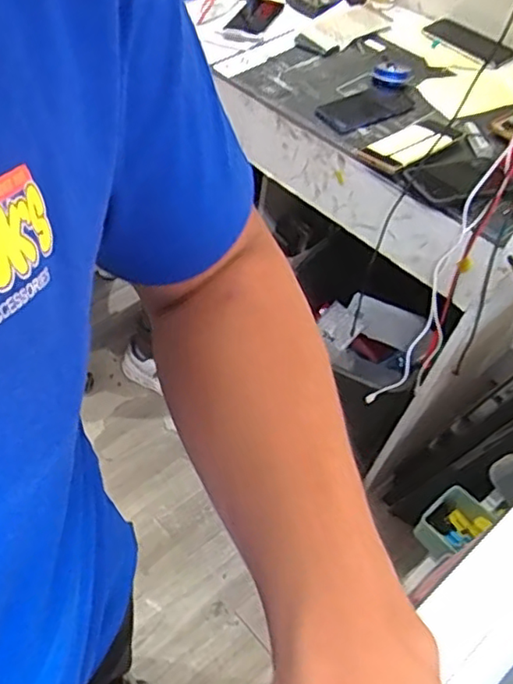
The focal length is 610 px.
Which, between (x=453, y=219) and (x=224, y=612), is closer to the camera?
(x=453, y=219)

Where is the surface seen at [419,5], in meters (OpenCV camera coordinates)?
(0.283, -0.596, 1.169)

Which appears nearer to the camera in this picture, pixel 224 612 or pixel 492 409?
pixel 492 409

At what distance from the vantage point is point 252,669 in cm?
117.3

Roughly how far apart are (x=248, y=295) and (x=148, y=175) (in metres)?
0.077

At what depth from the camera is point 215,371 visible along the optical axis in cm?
29.4

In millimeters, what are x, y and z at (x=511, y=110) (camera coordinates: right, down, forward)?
(359, -329, 947)

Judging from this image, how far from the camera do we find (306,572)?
0.673 ft

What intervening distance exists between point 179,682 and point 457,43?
1.267m

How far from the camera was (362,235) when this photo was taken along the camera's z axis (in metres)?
0.985

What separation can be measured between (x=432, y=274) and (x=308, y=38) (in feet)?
1.545

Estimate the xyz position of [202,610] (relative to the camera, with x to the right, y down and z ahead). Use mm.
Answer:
(-116, 571, 1243)

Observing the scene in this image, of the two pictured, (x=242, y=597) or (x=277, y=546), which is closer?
(x=277, y=546)

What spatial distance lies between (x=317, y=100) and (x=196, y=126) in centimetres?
79.6

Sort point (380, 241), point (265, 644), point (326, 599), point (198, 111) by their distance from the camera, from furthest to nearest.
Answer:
1. point (265, 644)
2. point (380, 241)
3. point (198, 111)
4. point (326, 599)

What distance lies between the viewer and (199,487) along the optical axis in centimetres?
141.6

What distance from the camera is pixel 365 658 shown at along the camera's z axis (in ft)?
0.615

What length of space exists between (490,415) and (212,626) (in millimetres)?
690

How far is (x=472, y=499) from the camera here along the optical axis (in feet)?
3.424

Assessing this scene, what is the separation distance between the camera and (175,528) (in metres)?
1.347

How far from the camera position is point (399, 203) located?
0.903 meters

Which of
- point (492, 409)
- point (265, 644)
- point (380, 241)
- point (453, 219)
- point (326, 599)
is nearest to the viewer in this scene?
point (326, 599)

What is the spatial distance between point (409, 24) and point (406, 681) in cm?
117.7
